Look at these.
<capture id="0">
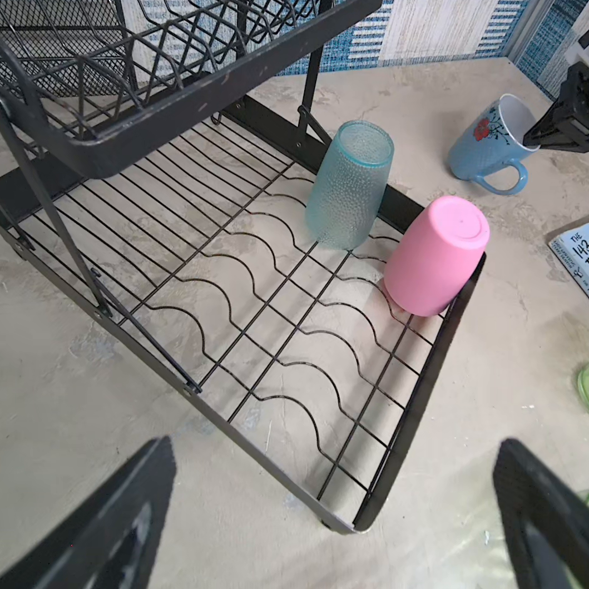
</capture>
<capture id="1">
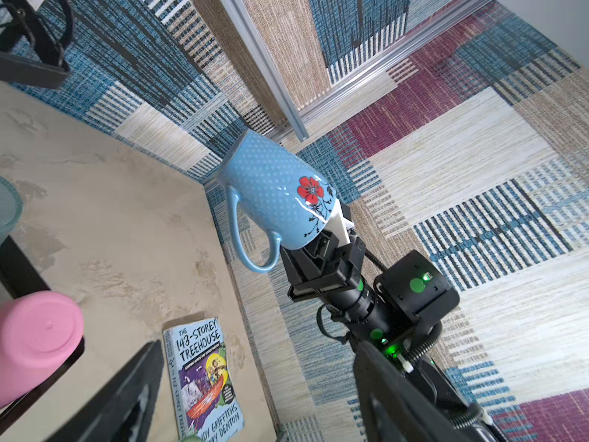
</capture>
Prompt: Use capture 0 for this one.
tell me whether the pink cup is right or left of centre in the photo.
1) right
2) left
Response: 1

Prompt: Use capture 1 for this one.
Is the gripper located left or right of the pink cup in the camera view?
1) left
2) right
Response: 2

